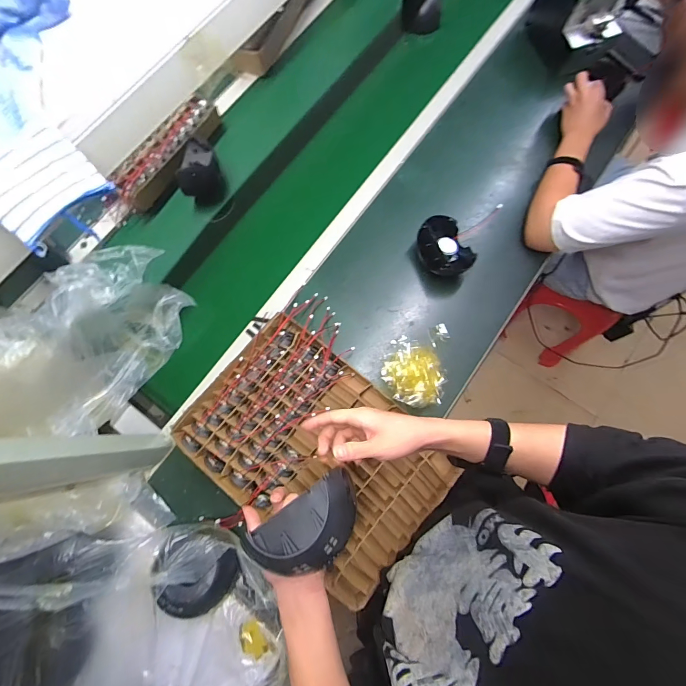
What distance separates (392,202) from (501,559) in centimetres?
74.1

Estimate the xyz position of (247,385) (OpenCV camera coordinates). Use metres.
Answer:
(-0.182, 0.081, 0.675)

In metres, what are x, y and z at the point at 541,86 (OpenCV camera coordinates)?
(0.503, -0.650, 0.895)

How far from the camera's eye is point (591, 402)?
4.441 feet

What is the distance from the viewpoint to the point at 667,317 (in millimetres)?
1000

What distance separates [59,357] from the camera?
27.91 inches

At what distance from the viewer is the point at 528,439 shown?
40.2 cm

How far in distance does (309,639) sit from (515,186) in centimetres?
93.2

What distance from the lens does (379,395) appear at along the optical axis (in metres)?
0.705

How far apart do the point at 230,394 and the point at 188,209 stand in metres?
0.473

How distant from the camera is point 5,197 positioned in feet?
0.831

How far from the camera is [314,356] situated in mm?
686

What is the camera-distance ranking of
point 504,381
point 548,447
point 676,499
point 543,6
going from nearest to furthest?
point 676,499
point 548,447
point 543,6
point 504,381

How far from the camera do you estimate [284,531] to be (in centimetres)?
36.5

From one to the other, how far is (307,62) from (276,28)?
0.136 meters

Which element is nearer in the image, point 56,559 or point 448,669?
point 448,669

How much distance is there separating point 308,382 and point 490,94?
0.870m

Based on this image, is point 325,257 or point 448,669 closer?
point 448,669

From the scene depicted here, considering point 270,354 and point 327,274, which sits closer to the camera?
point 270,354

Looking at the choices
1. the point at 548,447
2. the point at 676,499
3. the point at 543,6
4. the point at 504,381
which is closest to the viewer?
the point at 676,499

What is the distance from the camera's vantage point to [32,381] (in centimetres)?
66.0

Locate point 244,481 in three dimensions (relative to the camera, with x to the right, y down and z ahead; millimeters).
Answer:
(-177, 250, 637)

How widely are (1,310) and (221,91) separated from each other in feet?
2.248
